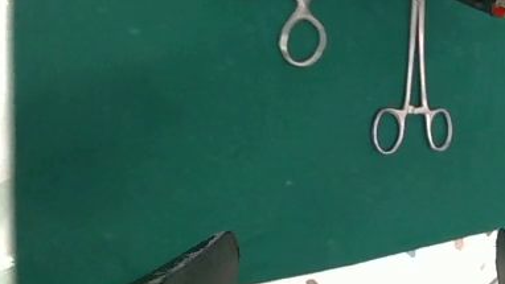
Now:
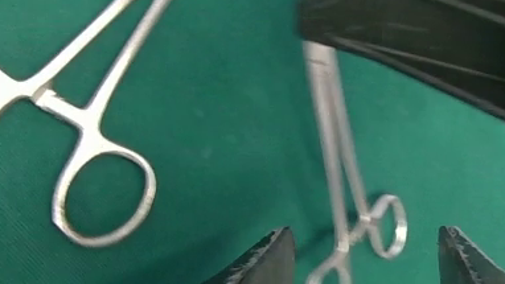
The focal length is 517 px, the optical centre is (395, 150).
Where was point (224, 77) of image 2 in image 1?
out of view
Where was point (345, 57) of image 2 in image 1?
[430, 7]
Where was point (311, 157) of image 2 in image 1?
[401, 61]
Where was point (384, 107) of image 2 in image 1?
[448, 46]
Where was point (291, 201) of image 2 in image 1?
[386, 83]
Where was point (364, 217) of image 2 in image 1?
[424, 105]
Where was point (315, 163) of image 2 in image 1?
[403, 65]
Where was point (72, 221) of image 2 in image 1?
[286, 48]
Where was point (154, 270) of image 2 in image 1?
[314, 90]
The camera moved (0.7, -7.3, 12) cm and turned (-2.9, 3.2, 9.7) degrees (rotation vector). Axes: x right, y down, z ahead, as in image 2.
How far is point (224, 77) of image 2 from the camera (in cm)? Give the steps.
In image 1: out of view, so can't triangulate
Estimated depth ≈ 17.2 cm
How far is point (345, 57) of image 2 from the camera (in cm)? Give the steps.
In image 1: (430, 7)
Lens distortion: small
Corrected for the turn = (430, 7) rotated by (2.9, -3.2, -9.7) degrees = (374, -23)
Shift in y = -23 - 57 = -80 px
Pixels from centre = -23 - 150 = -173 px
Depth = (focal length * move down - pixels from centre * move ahead) / shift = (517 * (-7.3) - (-173) * 12) / (-80) = (-3774.1 - (-2076)) / (-80) = -1698.1 / (-80) = 21.2 cm
